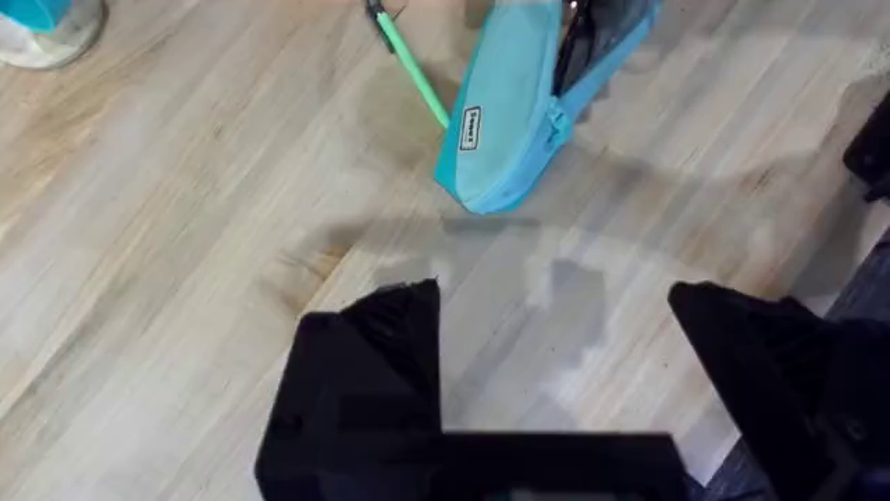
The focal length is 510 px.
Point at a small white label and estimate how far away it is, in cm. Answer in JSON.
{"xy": [470, 125], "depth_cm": 38.2}
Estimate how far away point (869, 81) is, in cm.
44.6
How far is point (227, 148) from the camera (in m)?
0.422
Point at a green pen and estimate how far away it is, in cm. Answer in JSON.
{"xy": [415, 74], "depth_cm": 42.2}
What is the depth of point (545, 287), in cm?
42.8
